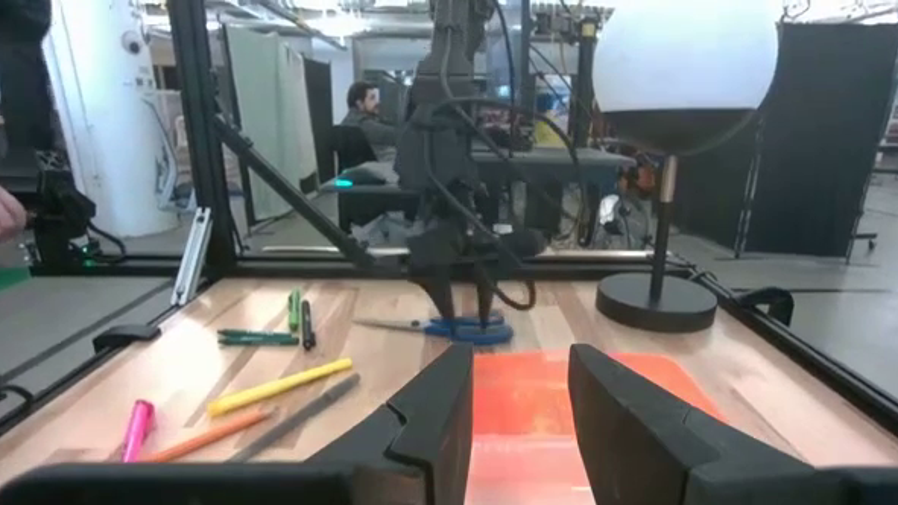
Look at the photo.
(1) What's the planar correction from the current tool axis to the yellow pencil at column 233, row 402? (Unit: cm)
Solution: left 22.1 cm; down 19.5 cm
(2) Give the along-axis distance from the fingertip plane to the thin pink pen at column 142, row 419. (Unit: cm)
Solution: 23.0 cm
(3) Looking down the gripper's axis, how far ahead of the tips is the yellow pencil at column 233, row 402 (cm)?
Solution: 26.4 cm
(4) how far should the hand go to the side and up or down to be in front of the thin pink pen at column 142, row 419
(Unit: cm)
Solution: left 27.8 cm; down 18.8 cm
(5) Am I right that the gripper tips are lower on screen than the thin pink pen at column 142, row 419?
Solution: no
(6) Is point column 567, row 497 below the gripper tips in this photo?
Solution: yes
